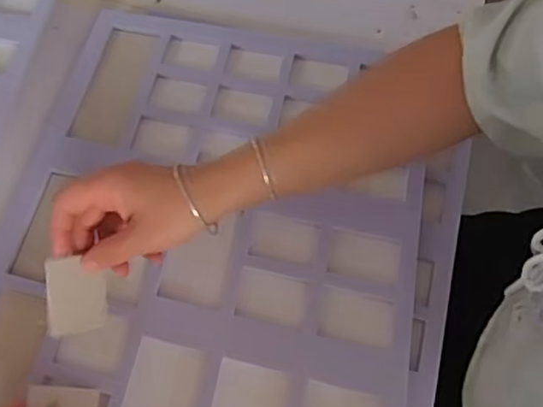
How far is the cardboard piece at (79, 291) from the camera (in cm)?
40.9
